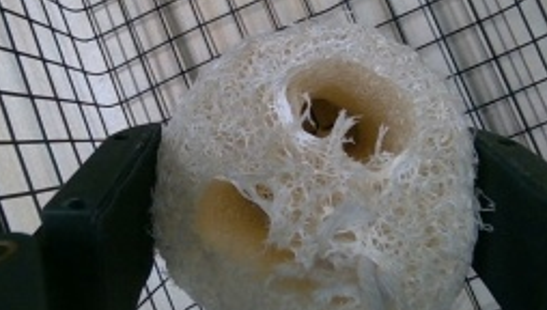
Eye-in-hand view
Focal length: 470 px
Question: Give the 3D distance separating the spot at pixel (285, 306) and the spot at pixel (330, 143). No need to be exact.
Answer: 26 millimeters or so.

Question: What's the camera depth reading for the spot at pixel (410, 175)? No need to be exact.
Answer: Depth: 72 millimeters.

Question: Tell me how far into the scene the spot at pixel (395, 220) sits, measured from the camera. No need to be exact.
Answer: That's 72 millimeters.

